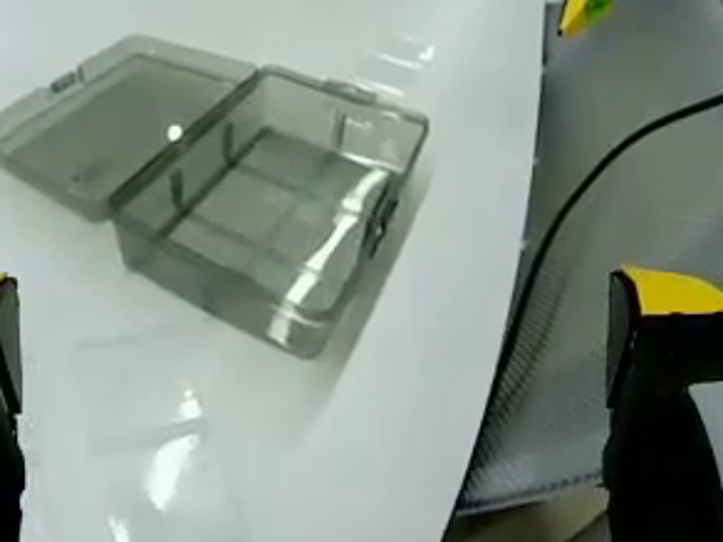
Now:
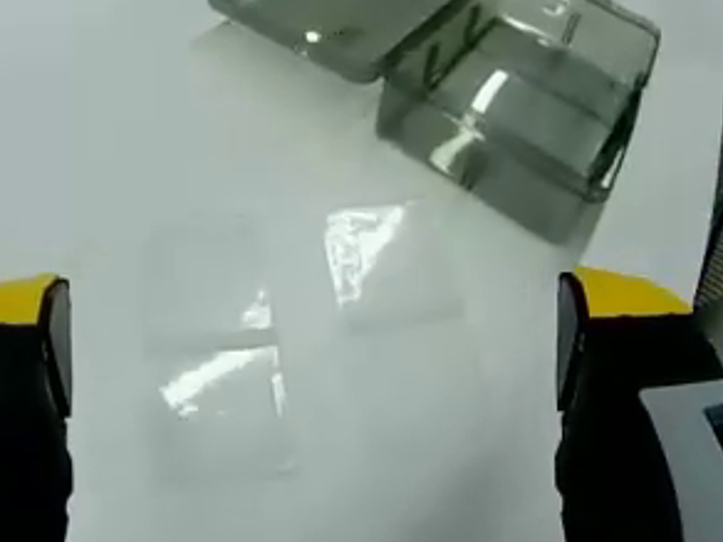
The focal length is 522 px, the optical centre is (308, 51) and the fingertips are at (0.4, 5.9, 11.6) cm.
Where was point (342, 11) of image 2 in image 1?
[97, 146]
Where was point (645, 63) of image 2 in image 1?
[408, 156]
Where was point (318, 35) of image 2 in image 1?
[65, 176]
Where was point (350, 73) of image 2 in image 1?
[88, 213]
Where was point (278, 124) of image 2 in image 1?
[37, 263]
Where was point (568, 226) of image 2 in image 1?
[321, 341]
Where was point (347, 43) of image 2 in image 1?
[87, 183]
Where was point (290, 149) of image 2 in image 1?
[47, 287]
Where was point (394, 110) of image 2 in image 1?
[136, 245]
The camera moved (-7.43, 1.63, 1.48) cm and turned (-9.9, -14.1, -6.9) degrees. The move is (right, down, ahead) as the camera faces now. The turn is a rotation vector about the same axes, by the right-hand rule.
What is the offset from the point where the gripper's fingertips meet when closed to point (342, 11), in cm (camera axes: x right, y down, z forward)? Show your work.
In image 1: (97, 146)
Lens distortion: too large to triangulate
Depth by eye ~ 29.4 cm
Right of the camera = (x - centre x) * depth / focal length = (342 - 308) * 29.4 / 522 = 1.9 cm
Down from the camera = (y - centre y) * depth / focal length = (11 - 51) * 29.4 / 522 = -2.3 cm
Offset = (right, down, depth) - fingertips = (1.9, -2.3, 29.4) - (0.4, 5.9, 11.6) = (1.5, -8.2, 17.8) cm
Between the fingers? no
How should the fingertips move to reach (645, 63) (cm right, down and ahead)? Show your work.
In image 1: (408, 156)
Lens distortion: too large to triangulate
Depth by eye ~ 25.9 cm
Right of the camera ~ 19.7 cm
Down from the camera ~ 0.7 cm
Offset = (right, down, depth) - fingertips = (19.7, 0.7, 25.9) - (0.4, 5.9, 11.6) = (19.3, -5.2, 14.3) cm
Between the fingers? no
